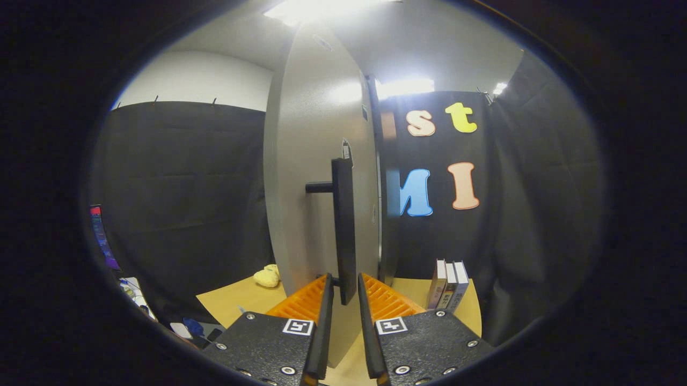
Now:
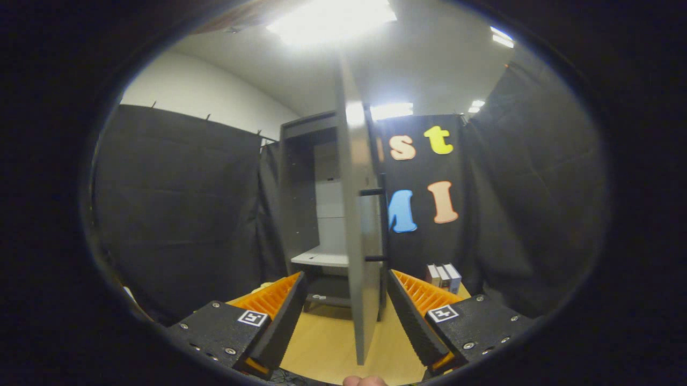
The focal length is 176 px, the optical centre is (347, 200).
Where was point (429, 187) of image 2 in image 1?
[449, 168]
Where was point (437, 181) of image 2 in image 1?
[459, 162]
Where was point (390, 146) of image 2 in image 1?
[407, 121]
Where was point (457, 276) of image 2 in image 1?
[465, 279]
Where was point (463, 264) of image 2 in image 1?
[479, 258]
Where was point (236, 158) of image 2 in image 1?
[246, 137]
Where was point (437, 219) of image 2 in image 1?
[455, 204]
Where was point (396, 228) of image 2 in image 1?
[410, 211]
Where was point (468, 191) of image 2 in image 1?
[492, 176]
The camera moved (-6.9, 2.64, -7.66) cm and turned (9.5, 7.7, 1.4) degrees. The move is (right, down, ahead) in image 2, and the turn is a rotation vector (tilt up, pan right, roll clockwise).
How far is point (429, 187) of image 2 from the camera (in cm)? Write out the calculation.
Same point in image 1: (449, 168)
Lens distortion: too large to triangulate
Depth by eye: about 102.6 cm
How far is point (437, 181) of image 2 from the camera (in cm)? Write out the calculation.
Same point in image 1: (459, 162)
Lens distortion: too large to triangulate
Depth by eye: about 102.0 cm
